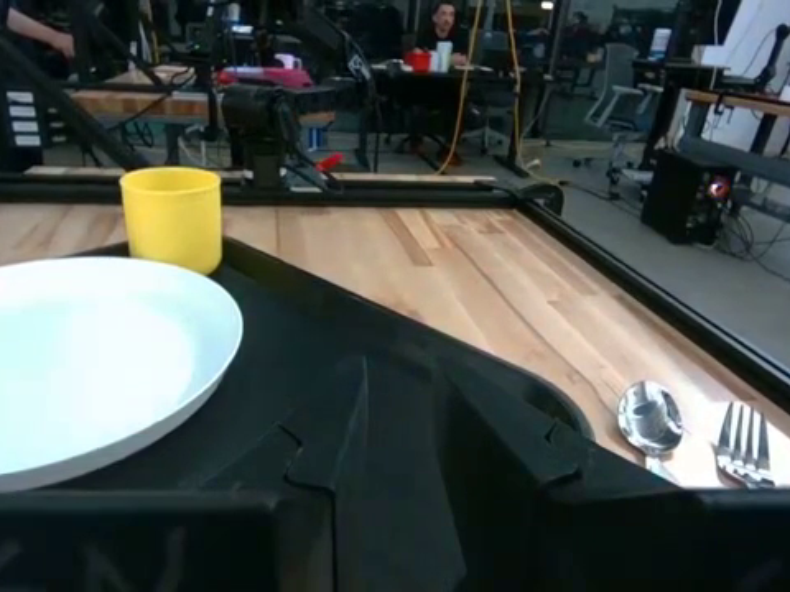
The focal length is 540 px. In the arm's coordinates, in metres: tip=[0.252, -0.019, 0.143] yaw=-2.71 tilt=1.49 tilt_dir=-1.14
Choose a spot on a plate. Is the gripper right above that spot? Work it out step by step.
Plate: pixel (23, 370)
Going straight down, the gripper lands: below the image
Error right in the image ≈ -0.236 m
Error up in the image ≈ 0.216 m
Image right, in the arm's axes = (cos(yaw), sin(yaw)) = (cos(-2.71), sin(-2.71)) = (-0.908, -0.418)
Image up, in the arm's axes = (-sin(yaw), cos(yaw)) = (0.418, -0.908)
Move = error right × image right + error up × image up = -0.236 × (-0.908, -0.418) + 0.216 × (0.418, -0.908) = (0.305, -0.097) m
New position = tip + move = (0.252, -0.019) + (0.305, -0.097) = (0.557, -0.116) m
Length of the move = √(0.305² + (-0.097)²) = 0.320 m
Lined up (within 0.02 m)? 0.320 ≥ 0.02, so no
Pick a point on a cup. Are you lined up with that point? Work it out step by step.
Cup: pixel (170, 194)
Going straight down, the gripper lands: below the image
Error right in the image ≈ -0.171 m
Error up in the image ≈ 0.358 m
Image right, in the arm's axes = (cos(yaw), sin(yaw)) = (cos(-2.71), sin(-2.71)) = (-0.908, -0.418)
Image up, in the arm's axes = (-sin(yaw), cos(yaw)) = (0.418, -0.908)
Move = error right × image right + error up × image up = -0.171 × (-0.908, -0.418) + 0.358 × (0.418, -0.908) = (0.305, -0.254) m
New position = tip + move = (0.252, -0.019) + (0.305, -0.254) = (0.557, -0.273) m
Length of the move = √(0.305² + (-0.254)²) = 0.397 m
Lined up (within 0.02 m)? 0.397 ≥ 0.02, so no
